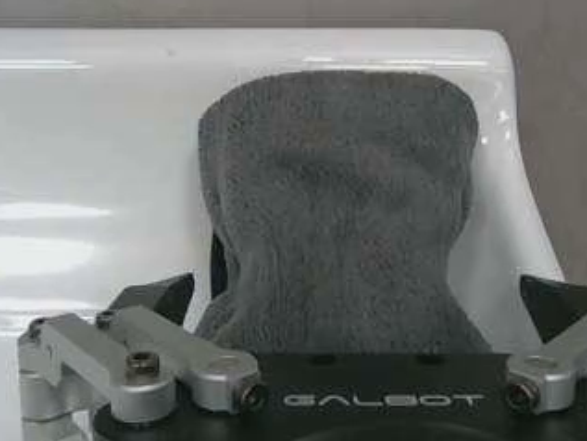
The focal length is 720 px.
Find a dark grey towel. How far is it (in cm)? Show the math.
Pixel: (343, 202)
Endpoints: (209, 213), (470, 211)
Span in the image = √((470 - 209)² + (213 - 211)²) = 261 px
True span ≈ 7.8 cm
Distance = focal length · true span / span in the image = 720 · 7.8 / 261 = 21.5 cm
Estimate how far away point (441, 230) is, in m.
0.205
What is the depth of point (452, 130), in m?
0.224
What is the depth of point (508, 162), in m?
0.243
